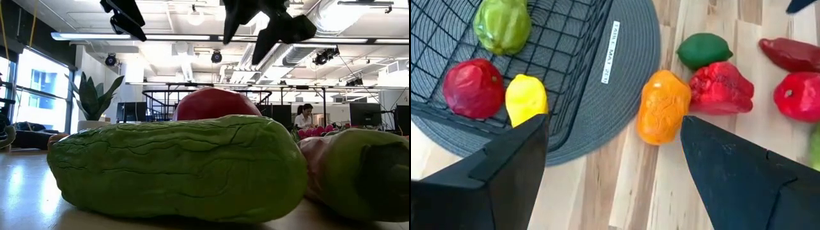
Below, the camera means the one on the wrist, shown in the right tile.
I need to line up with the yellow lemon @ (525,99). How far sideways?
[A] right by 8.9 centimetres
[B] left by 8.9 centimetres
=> [B]
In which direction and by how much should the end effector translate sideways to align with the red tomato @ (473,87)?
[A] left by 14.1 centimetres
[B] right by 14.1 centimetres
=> [A]
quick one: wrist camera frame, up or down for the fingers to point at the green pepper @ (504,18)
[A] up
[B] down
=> [A]
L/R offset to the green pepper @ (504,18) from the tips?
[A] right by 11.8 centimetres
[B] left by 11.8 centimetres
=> [B]
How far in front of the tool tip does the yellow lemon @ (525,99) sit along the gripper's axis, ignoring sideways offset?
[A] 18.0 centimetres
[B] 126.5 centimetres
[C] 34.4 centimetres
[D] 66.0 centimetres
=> [A]
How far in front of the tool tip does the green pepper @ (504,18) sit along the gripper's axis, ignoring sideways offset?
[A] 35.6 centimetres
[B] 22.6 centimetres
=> [B]
